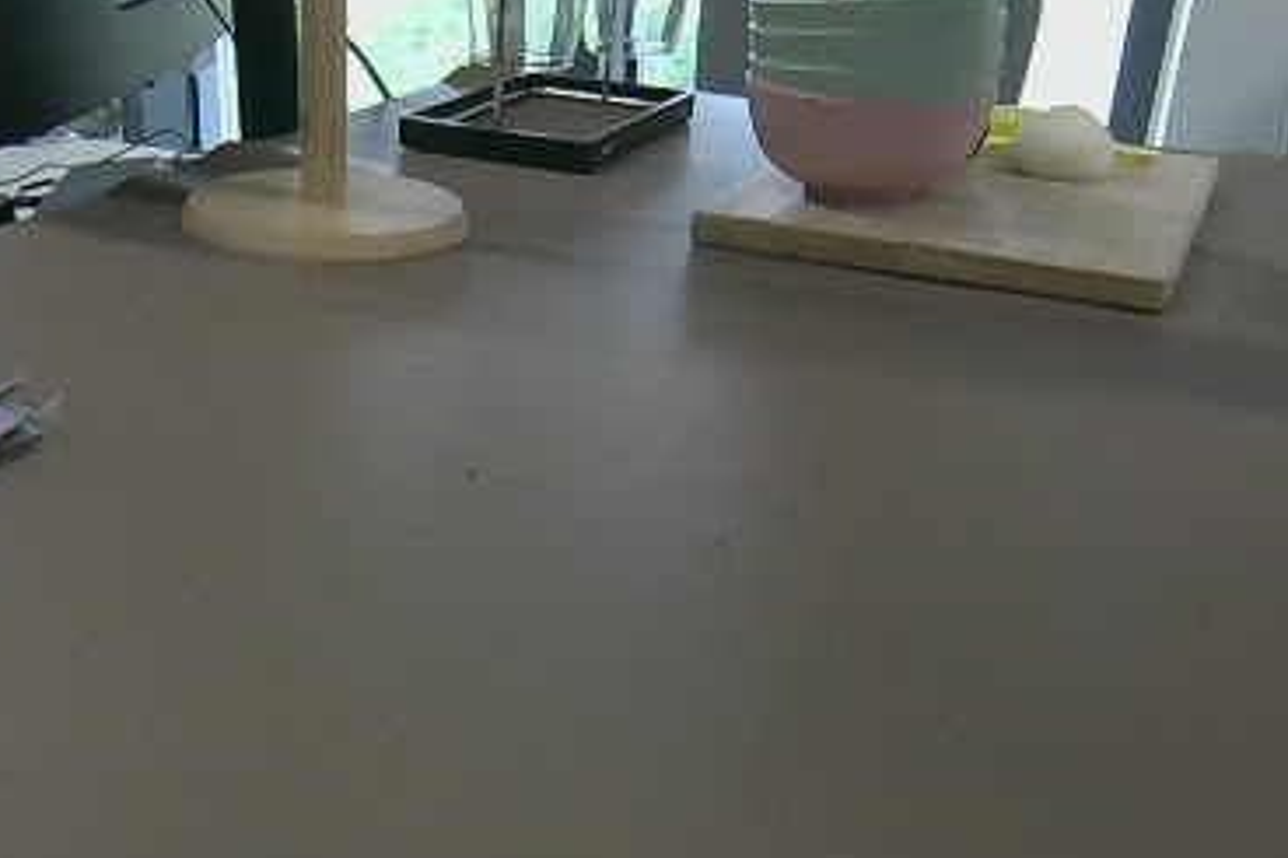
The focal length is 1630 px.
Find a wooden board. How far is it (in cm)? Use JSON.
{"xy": [1104, 239], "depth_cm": 82.0}
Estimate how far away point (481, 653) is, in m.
0.446
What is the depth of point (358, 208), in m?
0.831
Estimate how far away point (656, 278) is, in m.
0.785
